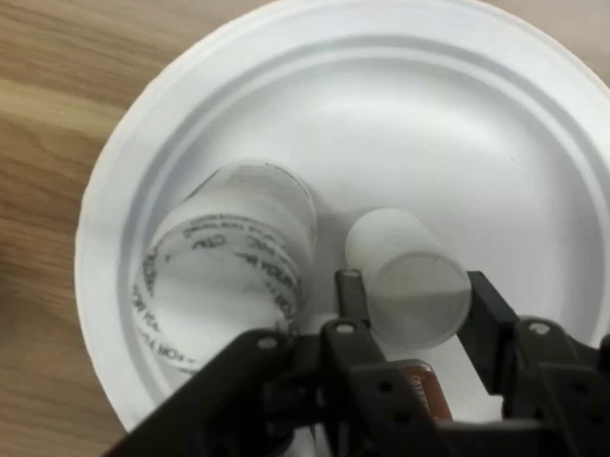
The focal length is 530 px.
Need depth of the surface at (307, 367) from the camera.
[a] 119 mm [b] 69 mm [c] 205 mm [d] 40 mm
[a] 119 mm

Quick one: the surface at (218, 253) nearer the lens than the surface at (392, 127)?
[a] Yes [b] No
[a] Yes

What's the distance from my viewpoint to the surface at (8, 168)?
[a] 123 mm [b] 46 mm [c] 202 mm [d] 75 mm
[c] 202 mm

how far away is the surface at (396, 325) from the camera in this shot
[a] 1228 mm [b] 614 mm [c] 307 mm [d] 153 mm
[d] 153 mm

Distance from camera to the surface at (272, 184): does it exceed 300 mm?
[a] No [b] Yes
[a] No

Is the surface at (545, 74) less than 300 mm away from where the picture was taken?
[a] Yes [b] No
[a] Yes

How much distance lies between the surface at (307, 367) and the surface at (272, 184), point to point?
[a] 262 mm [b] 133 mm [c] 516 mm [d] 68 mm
[d] 68 mm

